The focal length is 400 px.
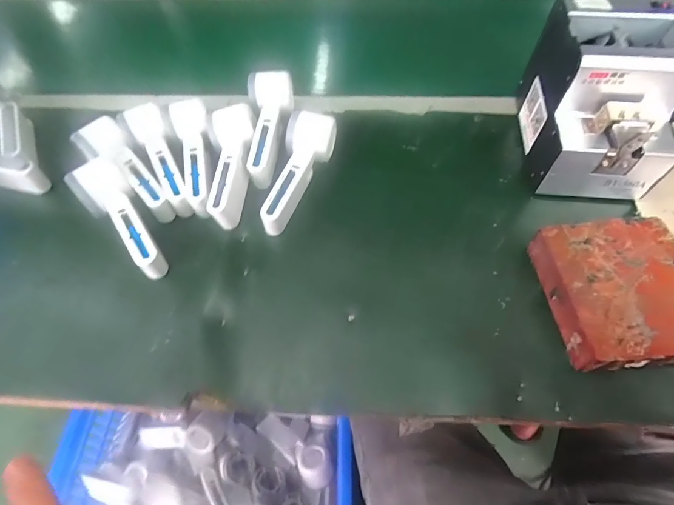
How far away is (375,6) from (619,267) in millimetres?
665

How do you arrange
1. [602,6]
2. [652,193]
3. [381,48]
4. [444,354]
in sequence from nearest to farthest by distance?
[444,354], [602,6], [652,193], [381,48]

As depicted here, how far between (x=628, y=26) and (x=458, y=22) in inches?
18.36

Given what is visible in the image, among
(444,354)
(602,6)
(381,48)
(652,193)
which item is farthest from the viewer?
(381,48)

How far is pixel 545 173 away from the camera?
45.7 cm

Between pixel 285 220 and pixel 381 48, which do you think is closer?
pixel 285 220

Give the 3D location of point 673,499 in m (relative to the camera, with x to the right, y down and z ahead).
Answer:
(0.366, 0.269, 0.440)

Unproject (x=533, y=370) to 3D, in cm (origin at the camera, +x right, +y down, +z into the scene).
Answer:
(18.5, 11.1, 37.9)

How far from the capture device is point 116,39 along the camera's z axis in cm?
91.3

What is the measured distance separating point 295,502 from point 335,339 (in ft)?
1.476

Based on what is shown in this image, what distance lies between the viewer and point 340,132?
51.7 cm

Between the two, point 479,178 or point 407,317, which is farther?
point 479,178

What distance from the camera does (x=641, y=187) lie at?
454 millimetres

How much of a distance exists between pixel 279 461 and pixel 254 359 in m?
0.415

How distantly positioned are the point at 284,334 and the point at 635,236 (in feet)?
1.208

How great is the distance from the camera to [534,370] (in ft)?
1.243

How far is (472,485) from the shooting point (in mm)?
446

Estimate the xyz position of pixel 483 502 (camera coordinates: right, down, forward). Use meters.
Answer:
(0.159, 0.271, 0.436)

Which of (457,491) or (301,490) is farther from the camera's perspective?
(301,490)

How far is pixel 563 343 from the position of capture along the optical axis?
39.3 centimetres

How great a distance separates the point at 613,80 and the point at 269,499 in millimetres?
760

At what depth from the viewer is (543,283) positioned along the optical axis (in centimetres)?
41.9

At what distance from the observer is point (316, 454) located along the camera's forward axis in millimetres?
689
